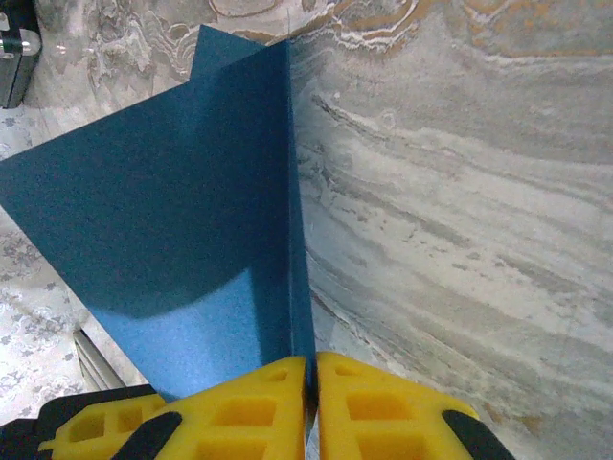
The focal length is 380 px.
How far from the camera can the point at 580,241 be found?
64 mm

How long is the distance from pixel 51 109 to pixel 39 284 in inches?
12.03

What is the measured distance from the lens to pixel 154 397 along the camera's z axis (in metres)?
0.135

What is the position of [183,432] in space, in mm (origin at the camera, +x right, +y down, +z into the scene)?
(-20, 32, 59)

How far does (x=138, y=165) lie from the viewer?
0.096 meters

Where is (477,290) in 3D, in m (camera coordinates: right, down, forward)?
(0.036, 0.013, 0.080)

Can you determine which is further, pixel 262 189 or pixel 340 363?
pixel 262 189

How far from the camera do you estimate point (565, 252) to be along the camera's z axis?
0.217ft

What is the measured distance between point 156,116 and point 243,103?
23mm

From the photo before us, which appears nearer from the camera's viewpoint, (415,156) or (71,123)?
(415,156)

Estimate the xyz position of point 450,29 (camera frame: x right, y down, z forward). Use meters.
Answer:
(0.028, -0.039, 0.072)

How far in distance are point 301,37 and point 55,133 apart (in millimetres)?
354

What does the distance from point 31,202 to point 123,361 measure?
312mm

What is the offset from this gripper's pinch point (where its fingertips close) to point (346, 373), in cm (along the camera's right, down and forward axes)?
(0.7, -0.5, -1.3)

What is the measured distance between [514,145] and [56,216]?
106 millimetres

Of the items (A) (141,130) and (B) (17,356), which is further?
(B) (17,356)

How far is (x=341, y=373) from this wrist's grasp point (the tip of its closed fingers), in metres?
0.014

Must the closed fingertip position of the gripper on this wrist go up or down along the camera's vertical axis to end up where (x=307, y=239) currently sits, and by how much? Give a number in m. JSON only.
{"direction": "up", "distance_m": 0.033}

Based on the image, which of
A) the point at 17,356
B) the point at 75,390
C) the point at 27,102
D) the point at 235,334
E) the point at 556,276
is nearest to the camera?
the point at 556,276

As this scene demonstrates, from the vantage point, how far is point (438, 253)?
0.085m

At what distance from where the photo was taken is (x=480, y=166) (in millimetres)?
74

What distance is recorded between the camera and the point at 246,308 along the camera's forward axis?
121 mm

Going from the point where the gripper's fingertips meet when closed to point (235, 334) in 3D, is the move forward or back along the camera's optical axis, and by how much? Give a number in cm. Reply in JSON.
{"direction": "forward", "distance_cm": 3.0}

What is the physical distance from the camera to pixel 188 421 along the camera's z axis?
62 mm

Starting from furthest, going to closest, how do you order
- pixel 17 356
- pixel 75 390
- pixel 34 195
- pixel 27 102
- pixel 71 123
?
pixel 75 390
pixel 17 356
pixel 27 102
pixel 71 123
pixel 34 195

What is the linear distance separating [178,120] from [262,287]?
0.056 meters

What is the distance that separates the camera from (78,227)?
0.318 feet
